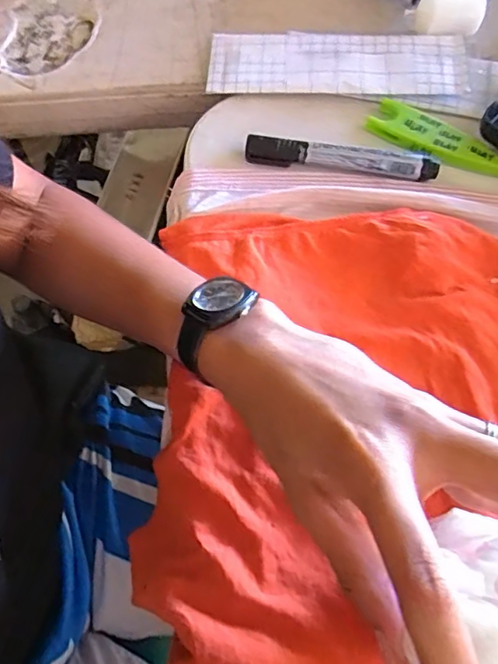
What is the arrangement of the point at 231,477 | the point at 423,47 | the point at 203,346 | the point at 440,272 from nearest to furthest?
the point at 203,346
the point at 231,477
the point at 440,272
the point at 423,47

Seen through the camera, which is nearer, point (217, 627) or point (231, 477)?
point (217, 627)

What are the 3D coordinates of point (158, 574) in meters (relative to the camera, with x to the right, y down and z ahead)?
(-0.049, 0.126, 0.284)

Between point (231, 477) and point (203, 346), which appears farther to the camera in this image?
point (231, 477)

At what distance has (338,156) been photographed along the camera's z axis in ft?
1.243

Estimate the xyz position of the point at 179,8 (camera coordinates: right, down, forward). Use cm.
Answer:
(-6.3, -29.0, 44.5)

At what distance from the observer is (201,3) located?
0.445m

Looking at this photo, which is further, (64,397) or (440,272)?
(64,397)

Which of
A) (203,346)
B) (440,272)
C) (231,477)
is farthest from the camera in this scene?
(440,272)

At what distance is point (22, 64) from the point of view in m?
0.423

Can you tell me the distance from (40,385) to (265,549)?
0.681ft

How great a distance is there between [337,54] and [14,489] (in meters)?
0.398

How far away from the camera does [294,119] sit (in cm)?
40.5

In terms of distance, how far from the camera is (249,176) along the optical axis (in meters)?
0.378

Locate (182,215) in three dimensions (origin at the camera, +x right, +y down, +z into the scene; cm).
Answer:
(-4.8, -8.4, 36.7)

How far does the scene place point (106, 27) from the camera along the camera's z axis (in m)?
0.438

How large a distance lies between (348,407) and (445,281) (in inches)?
6.84

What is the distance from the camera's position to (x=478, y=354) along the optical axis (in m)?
0.331

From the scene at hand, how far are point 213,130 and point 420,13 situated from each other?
0.204 m

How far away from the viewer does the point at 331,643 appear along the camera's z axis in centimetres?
27.0

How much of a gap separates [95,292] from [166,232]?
7.3 cm

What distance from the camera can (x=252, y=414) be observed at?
238 mm

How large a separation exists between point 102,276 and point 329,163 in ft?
0.614
